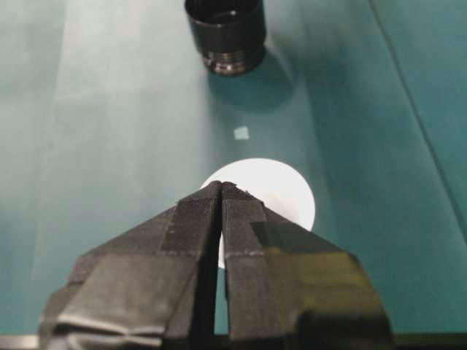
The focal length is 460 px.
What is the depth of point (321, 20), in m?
0.46
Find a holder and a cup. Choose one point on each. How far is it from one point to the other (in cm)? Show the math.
Holder: pixel (225, 33), depth: about 38.6 cm
Cup: pixel (292, 197), depth: about 34.6 cm
Difference across the image: about 14.9 cm
Depth difference = 38.6 - 34.6 = 4.0 cm
Total distance = sqrt(difference across the image^2 + depth difference^2) = sqrt(14.9^2 + 4.0^2) = 15.4 cm
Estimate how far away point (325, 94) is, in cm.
41.1
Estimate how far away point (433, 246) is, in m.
0.32
